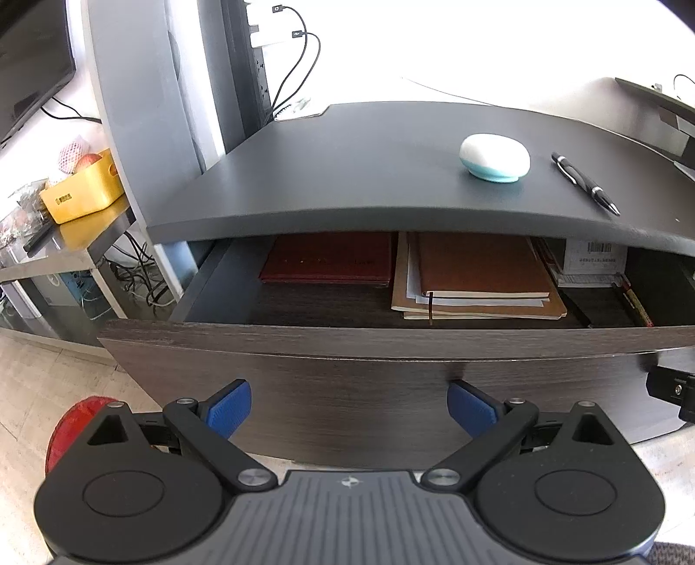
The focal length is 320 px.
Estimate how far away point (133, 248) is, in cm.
81.8
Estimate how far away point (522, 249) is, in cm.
34.6
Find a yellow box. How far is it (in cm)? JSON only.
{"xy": [92, 189], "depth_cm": 51.2}
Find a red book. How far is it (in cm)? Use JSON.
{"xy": [348, 257], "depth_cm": 36.6}
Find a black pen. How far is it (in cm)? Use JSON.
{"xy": [570, 171], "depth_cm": 22.8}
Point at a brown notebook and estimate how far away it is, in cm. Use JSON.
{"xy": [459, 265], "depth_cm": 33.2}
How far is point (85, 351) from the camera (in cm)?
70.5
